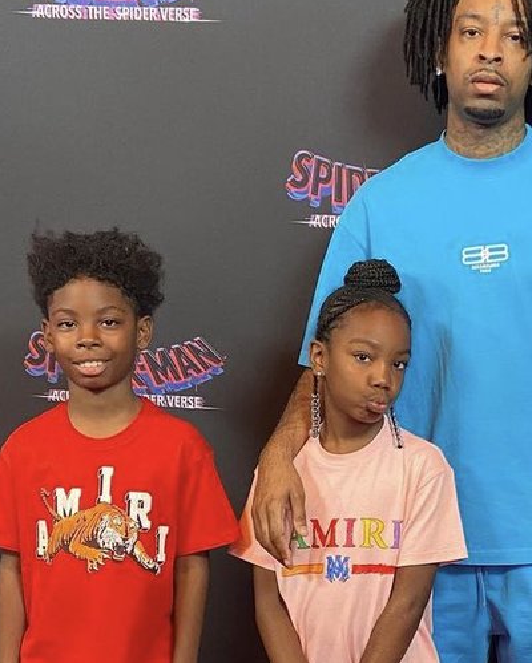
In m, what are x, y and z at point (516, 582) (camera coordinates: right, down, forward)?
(0.46, 0.46, 2.07)

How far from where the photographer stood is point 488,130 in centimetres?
215

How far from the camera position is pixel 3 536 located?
6.71ft

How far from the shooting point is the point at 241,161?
248cm

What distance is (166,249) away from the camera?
99.3 inches

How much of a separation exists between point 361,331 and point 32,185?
0.98 metres

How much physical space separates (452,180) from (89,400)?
2.49 ft

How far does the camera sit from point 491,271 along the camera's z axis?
6.85ft

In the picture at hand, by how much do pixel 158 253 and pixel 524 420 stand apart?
0.86 metres

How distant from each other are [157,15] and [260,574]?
1.20 meters

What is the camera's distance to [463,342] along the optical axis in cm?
209

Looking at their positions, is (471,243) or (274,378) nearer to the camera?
(471,243)

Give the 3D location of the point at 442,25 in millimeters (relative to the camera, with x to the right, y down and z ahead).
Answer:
(326, -552, 2197)

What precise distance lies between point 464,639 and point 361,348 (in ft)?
2.06

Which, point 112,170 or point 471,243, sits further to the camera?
point 112,170

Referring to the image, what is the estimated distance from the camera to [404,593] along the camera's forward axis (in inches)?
73.4

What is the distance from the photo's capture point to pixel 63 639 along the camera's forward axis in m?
2.01

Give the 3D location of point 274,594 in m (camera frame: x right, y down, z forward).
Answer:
(0.01, 0.45, 1.94)

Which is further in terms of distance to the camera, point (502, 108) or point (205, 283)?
point (205, 283)

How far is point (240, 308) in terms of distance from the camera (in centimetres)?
249

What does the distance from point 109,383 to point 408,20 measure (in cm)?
89
